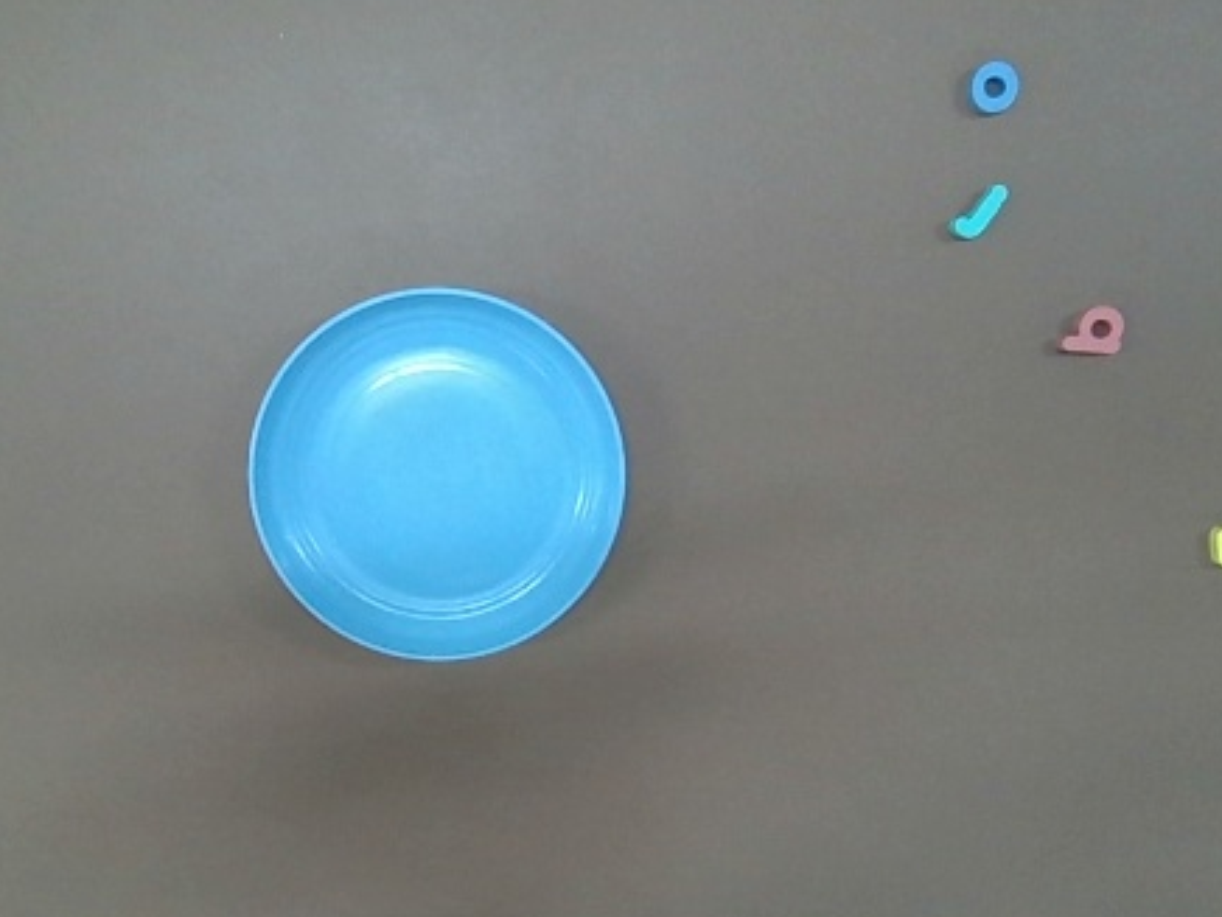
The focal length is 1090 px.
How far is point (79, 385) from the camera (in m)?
0.579
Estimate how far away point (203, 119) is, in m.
0.554
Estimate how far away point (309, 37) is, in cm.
54.8
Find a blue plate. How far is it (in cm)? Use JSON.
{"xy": [438, 441], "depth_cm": 58.5}
